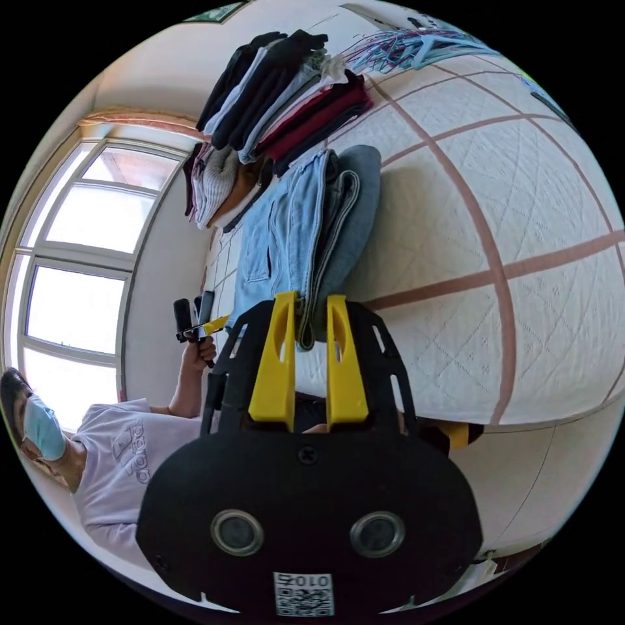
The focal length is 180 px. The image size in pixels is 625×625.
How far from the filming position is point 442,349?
14.6cm

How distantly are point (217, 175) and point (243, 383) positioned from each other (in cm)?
71.5

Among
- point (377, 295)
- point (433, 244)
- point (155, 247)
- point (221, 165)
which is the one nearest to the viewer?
point (433, 244)

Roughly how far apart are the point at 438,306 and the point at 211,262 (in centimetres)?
122.8

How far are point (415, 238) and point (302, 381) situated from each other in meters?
0.268

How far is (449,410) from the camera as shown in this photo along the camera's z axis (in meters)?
0.142

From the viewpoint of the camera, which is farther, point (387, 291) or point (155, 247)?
point (155, 247)

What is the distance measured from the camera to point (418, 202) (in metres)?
0.167

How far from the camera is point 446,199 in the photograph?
142 mm

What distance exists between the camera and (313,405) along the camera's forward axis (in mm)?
348

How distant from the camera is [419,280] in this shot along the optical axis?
0.165m

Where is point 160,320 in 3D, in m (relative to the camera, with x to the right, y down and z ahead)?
(-1.163, 0.009, 1.106)

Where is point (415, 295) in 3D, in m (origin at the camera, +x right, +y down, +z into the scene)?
(0.103, -0.024, 0.169)

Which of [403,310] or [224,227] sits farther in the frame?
[224,227]

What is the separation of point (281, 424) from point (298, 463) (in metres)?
0.020

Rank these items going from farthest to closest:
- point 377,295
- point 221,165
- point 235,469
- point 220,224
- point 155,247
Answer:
1. point 155,247
2. point 220,224
3. point 221,165
4. point 377,295
5. point 235,469

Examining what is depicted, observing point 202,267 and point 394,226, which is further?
point 202,267

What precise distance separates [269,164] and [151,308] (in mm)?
1297

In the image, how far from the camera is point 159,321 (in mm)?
1103

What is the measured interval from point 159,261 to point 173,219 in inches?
15.44

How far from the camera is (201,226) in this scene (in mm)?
692

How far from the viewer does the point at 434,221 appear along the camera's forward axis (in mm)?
153

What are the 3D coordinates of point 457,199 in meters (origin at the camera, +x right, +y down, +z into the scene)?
(0.152, -0.127, 0.132)
